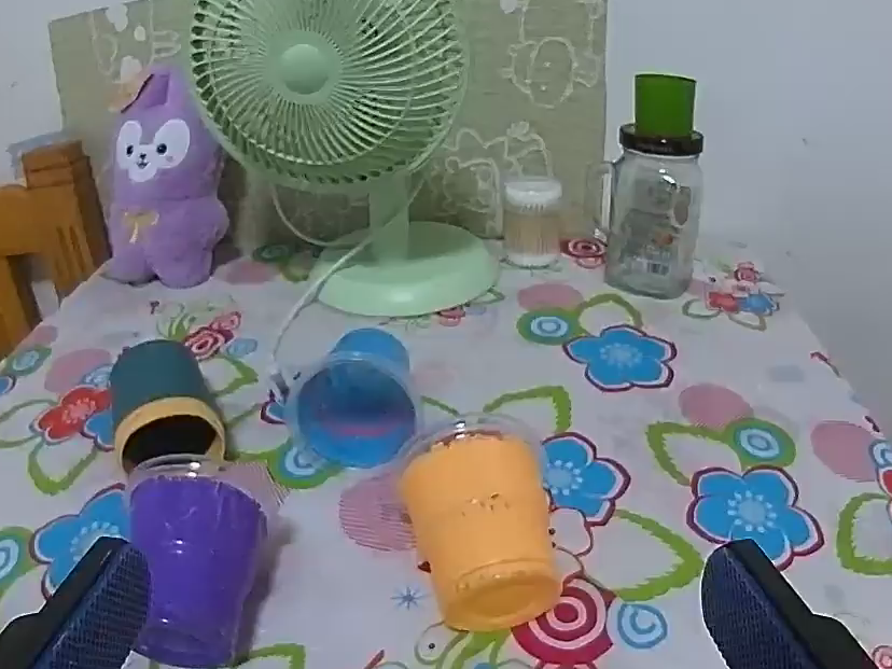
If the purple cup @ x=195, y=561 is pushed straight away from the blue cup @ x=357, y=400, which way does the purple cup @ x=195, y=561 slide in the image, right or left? Left
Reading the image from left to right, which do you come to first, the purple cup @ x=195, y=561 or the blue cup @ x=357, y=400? The purple cup
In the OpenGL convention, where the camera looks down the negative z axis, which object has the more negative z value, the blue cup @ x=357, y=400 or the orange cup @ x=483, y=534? The blue cup
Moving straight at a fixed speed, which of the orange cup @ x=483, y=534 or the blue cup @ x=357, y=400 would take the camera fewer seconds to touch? The orange cup
